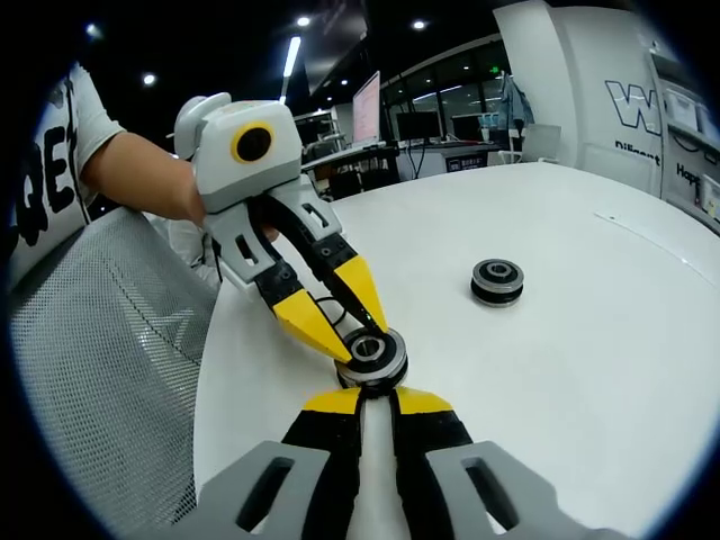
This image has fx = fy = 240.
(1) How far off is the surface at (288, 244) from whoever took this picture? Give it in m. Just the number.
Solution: 0.359
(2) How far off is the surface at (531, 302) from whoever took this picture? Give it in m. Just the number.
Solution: 0.150
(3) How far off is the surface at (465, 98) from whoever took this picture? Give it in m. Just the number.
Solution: 2.781
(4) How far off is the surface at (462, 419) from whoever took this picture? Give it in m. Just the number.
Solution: 0.096
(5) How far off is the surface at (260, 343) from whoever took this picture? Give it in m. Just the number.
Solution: 0.174
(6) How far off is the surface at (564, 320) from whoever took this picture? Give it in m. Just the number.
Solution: 0.125
